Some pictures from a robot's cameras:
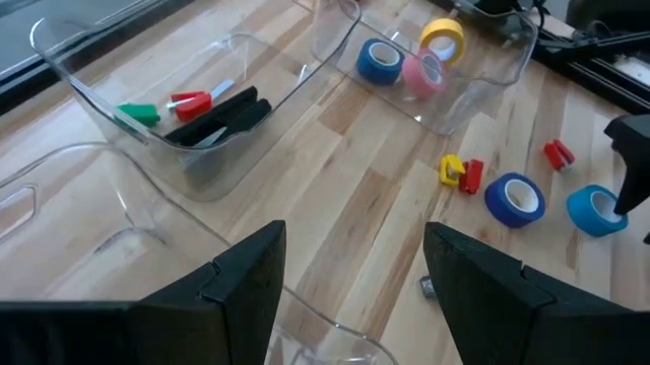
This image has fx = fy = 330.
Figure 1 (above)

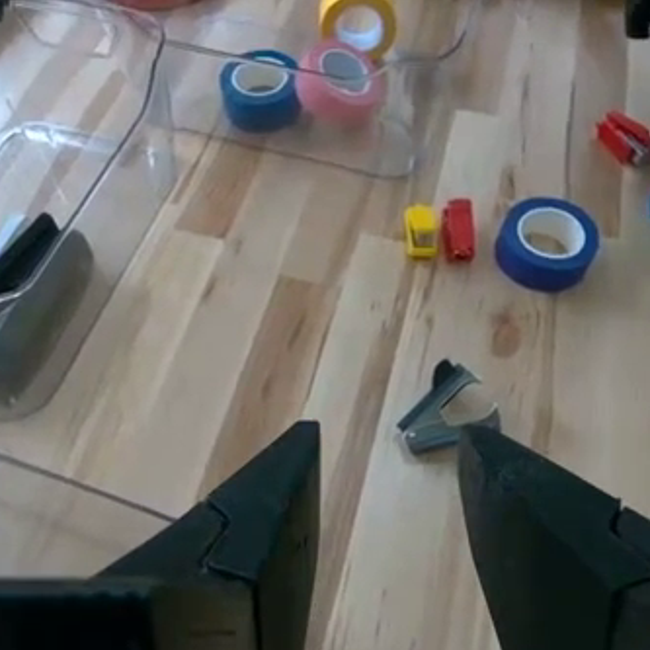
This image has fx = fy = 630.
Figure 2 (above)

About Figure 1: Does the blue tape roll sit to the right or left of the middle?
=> Right
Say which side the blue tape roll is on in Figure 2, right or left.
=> Right
